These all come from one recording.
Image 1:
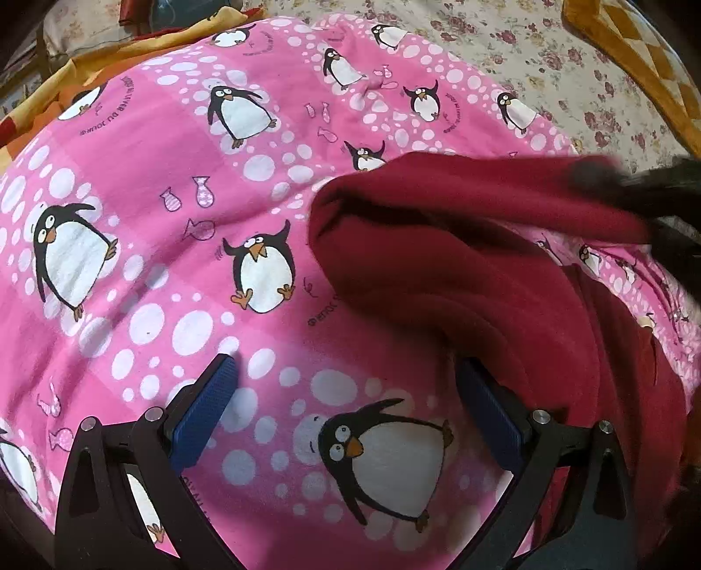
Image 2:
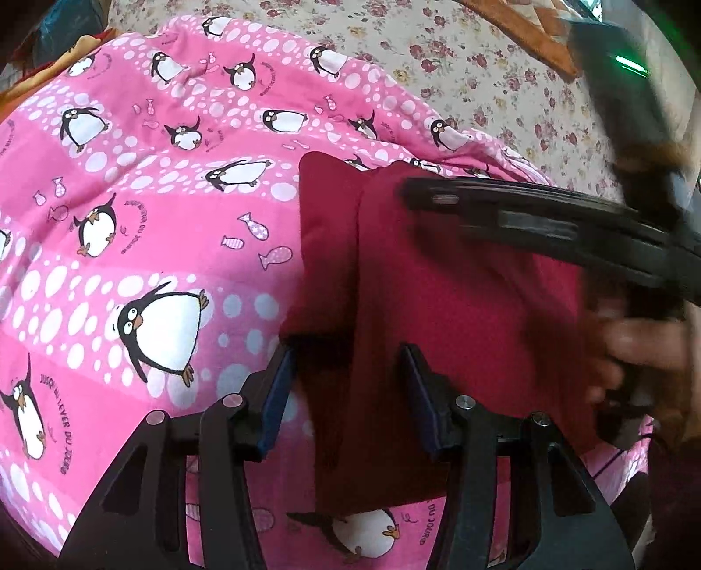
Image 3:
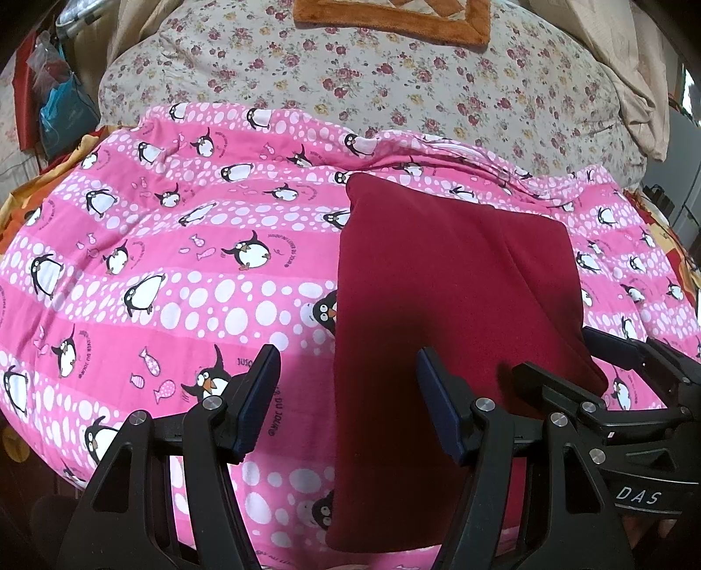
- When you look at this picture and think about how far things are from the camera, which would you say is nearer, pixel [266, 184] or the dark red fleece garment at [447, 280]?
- The dark red fleece garment at [447, 280].
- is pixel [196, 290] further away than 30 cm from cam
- No.
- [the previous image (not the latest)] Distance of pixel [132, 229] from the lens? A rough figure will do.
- 14 cm.
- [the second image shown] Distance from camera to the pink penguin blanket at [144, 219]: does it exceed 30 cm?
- No.
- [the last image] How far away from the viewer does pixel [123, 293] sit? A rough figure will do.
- 20 cm.
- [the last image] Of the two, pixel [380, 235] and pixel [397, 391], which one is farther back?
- Pixel [380, 235].
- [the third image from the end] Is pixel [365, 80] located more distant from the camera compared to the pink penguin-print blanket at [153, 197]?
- Yes.
